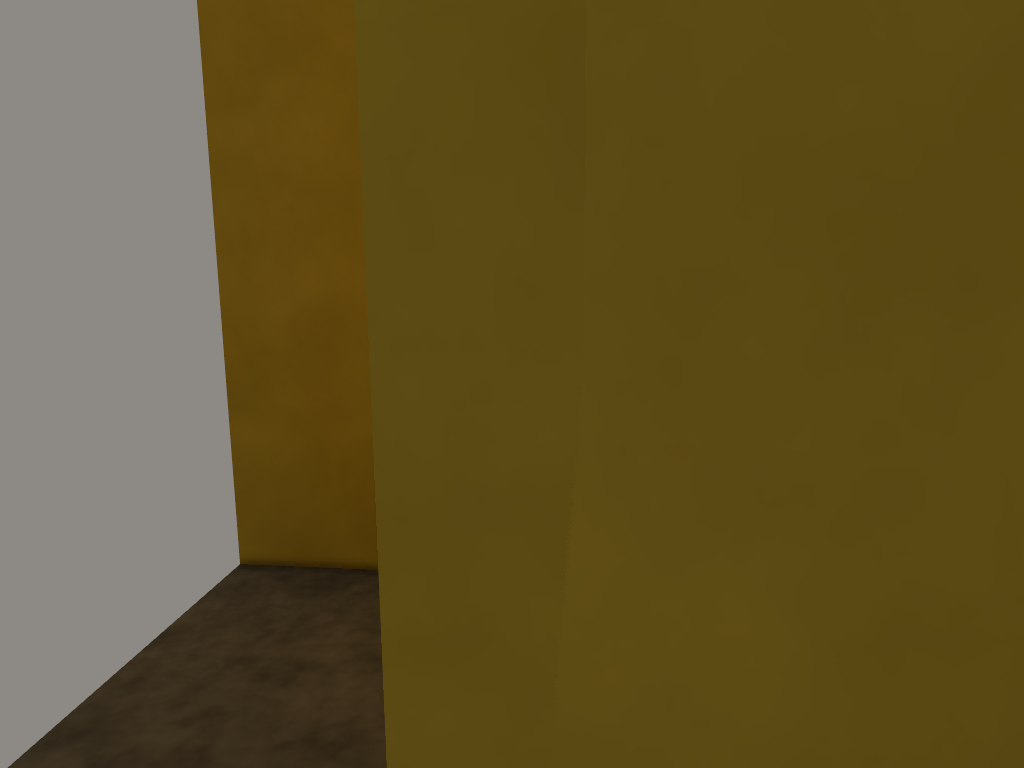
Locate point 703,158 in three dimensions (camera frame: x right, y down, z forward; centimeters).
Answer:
(9.0, -10.6, 36.5)

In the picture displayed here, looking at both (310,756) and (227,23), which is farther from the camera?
(227,23)

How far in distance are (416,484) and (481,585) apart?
2.55 inches

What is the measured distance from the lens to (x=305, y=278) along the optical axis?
2.206 metres

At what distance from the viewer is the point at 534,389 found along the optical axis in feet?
1.295

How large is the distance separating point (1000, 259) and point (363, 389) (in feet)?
6.553

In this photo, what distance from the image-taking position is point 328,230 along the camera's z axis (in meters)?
2.173

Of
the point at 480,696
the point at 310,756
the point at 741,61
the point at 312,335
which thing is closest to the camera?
the point at 741,61

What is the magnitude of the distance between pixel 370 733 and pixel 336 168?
142.8 cm

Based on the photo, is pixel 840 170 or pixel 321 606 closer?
pixel 840 170

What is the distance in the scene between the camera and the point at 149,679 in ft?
5.783

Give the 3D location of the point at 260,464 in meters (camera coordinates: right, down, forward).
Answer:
(-0.750, 0.240, 2.326)

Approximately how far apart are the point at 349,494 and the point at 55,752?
3.193 feet

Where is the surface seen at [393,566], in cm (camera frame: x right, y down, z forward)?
(-6.4, 9.9, 42.2)

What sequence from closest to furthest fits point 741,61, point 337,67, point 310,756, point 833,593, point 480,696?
point 741,61, point 833,593, point 480,696, point 310,756, point 337,67

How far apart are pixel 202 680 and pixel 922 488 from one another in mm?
1755

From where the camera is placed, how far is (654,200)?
371 millimetres

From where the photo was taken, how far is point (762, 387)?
0.381 m

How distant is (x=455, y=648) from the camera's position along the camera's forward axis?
0.426 m

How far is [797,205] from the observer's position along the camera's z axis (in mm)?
364

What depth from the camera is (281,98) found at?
6.968 ft

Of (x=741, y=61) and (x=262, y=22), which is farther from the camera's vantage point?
(x=262, y=22)

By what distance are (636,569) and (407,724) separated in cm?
15.9
